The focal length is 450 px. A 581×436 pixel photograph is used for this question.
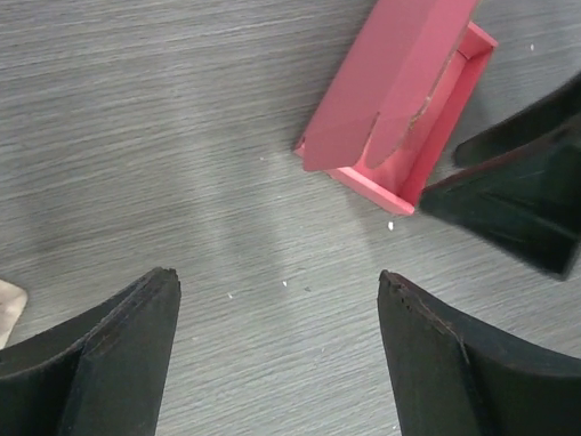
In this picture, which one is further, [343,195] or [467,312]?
[467,312]

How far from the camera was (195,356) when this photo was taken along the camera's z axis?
0.264 m

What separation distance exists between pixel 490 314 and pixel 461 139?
12.5cm

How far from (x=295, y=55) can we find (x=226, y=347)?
185 millimetres

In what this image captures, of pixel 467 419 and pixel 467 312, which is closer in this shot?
pixel 467 419

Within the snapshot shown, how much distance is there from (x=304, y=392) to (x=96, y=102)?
8.39 inches

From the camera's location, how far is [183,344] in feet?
0.860

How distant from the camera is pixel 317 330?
28.3cm

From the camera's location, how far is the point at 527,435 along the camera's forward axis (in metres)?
0.060

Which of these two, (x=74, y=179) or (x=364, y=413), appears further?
(x=364, y=413)

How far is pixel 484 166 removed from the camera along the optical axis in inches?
8.46

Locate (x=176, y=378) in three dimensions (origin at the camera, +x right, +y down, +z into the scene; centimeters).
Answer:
(-6.7, 9.4, 26.1)

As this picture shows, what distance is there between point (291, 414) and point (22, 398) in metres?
0.242

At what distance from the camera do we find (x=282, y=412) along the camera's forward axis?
0.908ft

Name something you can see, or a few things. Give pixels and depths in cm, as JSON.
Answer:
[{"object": "box", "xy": [412, 88], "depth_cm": 17.9}]

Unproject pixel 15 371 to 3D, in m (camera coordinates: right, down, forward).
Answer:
(-0.042, 0.024, 0.067)

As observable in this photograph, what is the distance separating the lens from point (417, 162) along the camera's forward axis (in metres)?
0.298

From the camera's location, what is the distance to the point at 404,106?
177 mm
